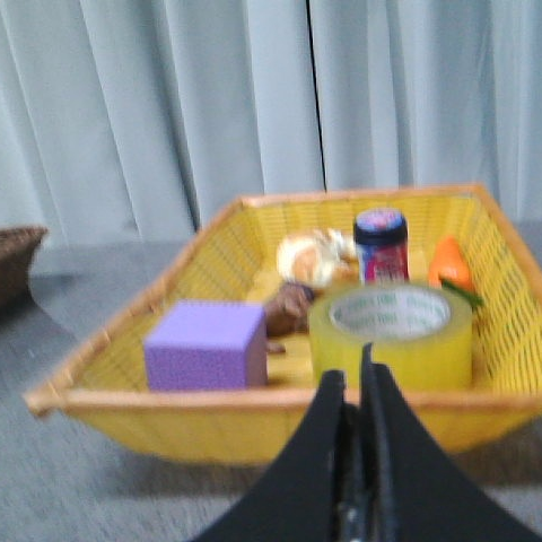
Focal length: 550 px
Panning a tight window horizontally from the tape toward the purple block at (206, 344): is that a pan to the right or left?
left
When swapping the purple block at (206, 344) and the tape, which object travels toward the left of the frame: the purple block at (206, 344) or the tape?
the tape
